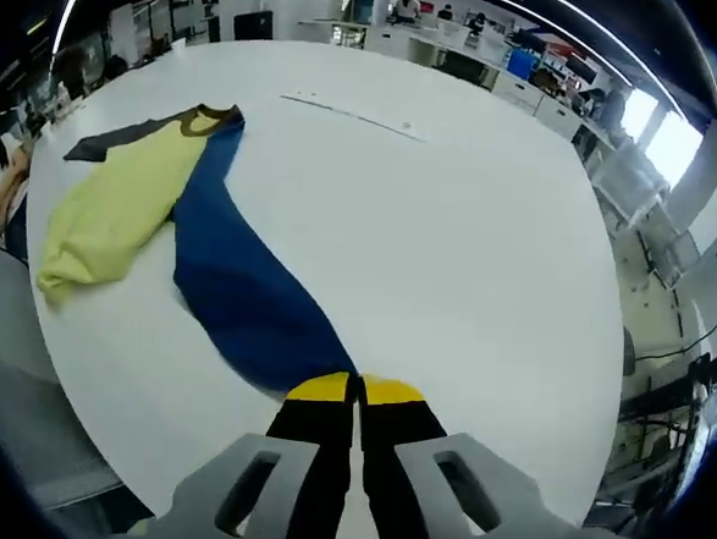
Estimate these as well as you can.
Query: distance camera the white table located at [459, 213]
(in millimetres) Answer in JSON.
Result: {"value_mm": 293}
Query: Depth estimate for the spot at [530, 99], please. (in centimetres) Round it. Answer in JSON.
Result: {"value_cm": 137}
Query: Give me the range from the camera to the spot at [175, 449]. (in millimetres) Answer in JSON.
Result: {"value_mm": 126}
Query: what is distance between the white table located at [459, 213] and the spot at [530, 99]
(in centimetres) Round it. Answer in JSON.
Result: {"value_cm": 207}
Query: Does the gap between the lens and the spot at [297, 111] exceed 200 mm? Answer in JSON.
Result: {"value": true}
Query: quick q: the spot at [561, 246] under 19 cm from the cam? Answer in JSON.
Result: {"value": false}
